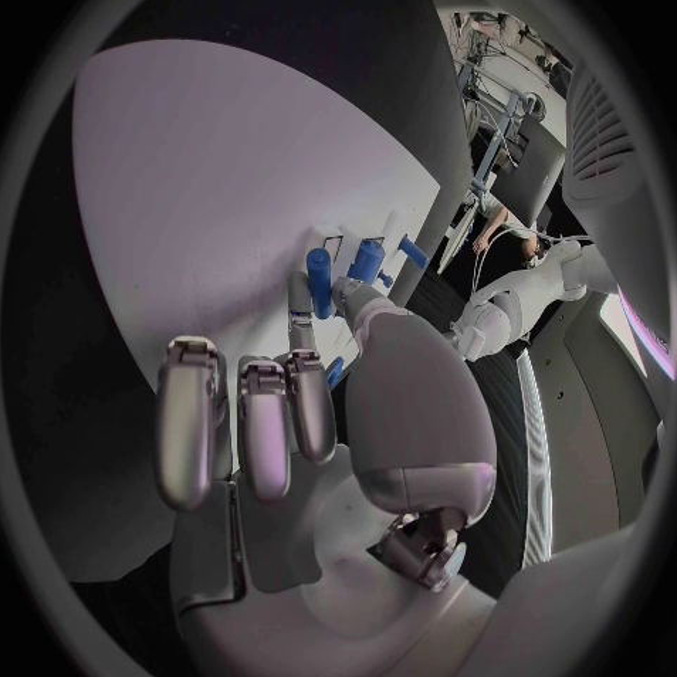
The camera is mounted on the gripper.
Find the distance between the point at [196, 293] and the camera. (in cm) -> The point at [196, 293] appears at a camera distance of 7.4 centimeters.
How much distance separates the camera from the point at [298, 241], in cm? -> The point at [298, 241] appears at a camera distance of 11.1 centimeters.
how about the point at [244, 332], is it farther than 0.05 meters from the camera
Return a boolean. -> true
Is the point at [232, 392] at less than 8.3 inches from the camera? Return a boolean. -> true
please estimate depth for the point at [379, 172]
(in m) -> The point at [379, 172] appears at a camera distance of 0.127 meters.
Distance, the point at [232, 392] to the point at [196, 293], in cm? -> The direct distance between the point at [232, 392] and the point at [196, 293] works out to 8.7 centimeters.
